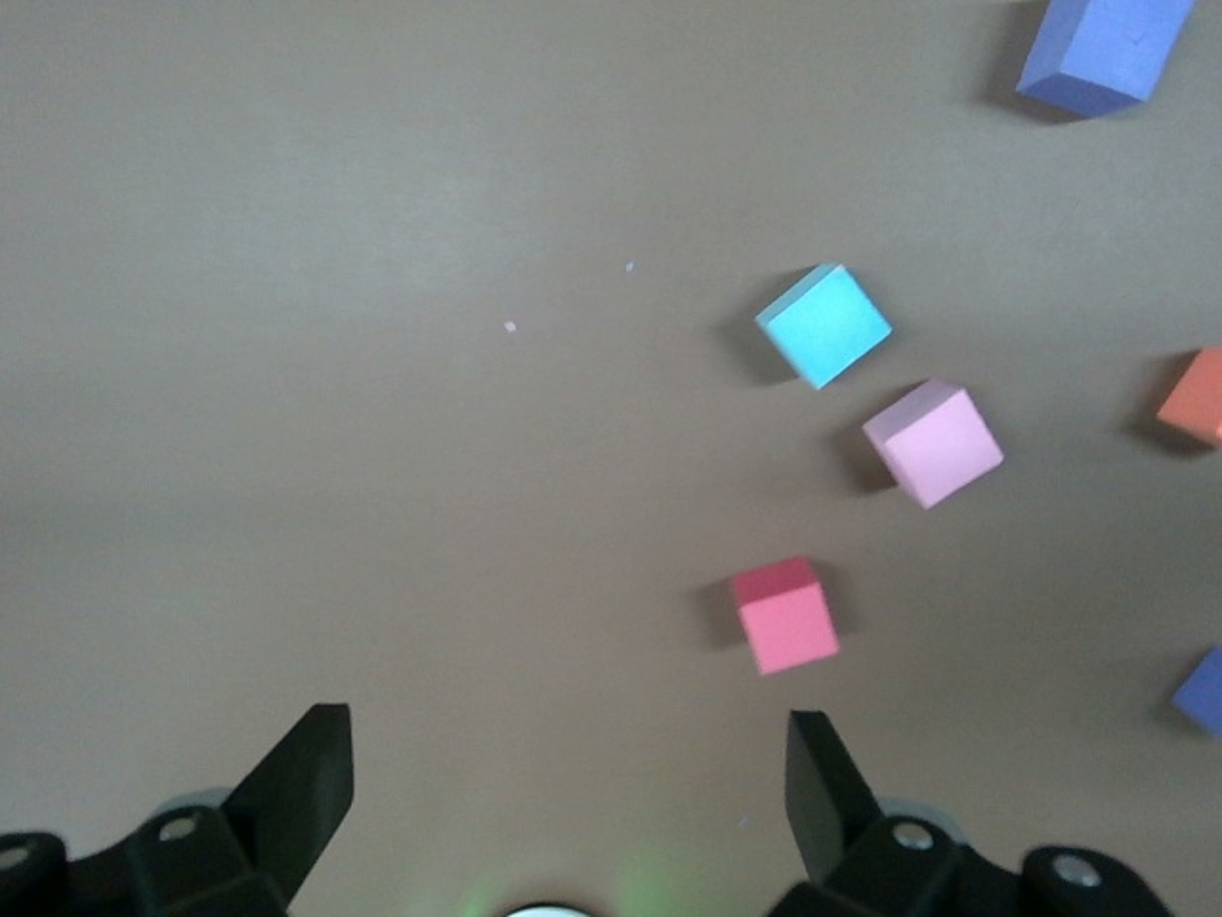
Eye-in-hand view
[request] Suppose someone rolled the blue block near column 1100, row 52 directly at the pink block near column 783, row 606. Would it head toward the left or right of the photo?
[reply] Left
[request] After rotating the frame by 180°, which direction from the blue block near column 1100, row 52, right or left, would you look to find the pink block near column 783, row 606?
[reply] Right
[request] If y increases upward from the bottom of the image, is the y of the blue block near column 1100, row 52 minus the y of the pink block near column 783, row 606 negative or positive?
[reply] Positive
